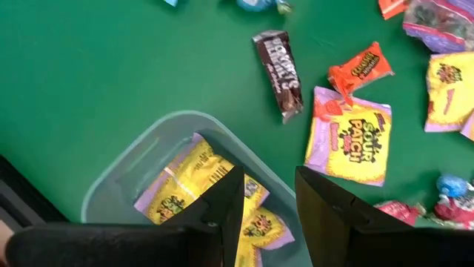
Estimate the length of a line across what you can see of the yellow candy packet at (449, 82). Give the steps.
Physical size ≈ 7.4 cm
Endpoints: (449, 54), (449, 130)
Size in the image = 130 - 54 = 76 px
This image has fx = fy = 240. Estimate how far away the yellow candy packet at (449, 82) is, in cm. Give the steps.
Depth = focal length * physical size / size in the image = 240 * 7.4 / 76 = 23.4 cm
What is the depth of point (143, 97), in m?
0.21
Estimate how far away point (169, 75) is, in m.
0.21
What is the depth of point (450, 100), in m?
0.23
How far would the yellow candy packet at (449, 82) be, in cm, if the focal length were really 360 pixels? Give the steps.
Depth = focal length * physical size / size in the image = 360 * 7.4 / 76 = 35.1 cm
